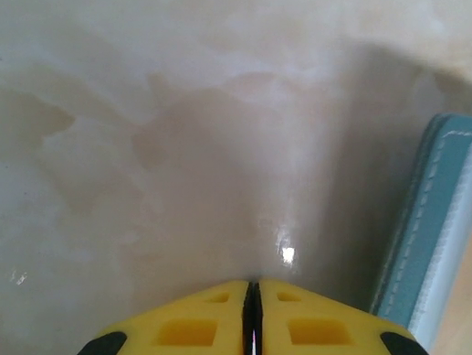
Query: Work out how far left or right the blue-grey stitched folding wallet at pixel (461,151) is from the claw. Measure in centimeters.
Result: Maybe 4.5 centimeters right.
